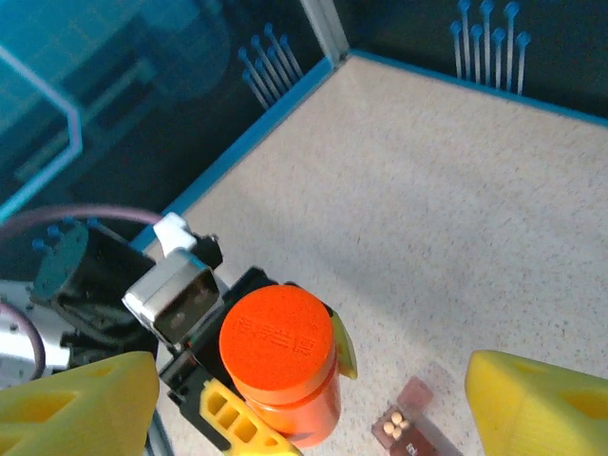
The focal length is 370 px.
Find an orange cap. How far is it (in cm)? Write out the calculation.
Position in the image: (277, 347)
Endpoints: (252, 292), (305, 396)
Size in pixels = sqrt((305 - 252)^2 + (396 - 292)^2) = 117 px
Real size ≈ 5.1 cm
Distance = focal length * real size / size in pixels = 370 * 5.1 / 117 = 16.1 cm
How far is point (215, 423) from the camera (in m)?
0.198
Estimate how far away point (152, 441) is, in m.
0.499
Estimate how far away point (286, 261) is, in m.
0.585
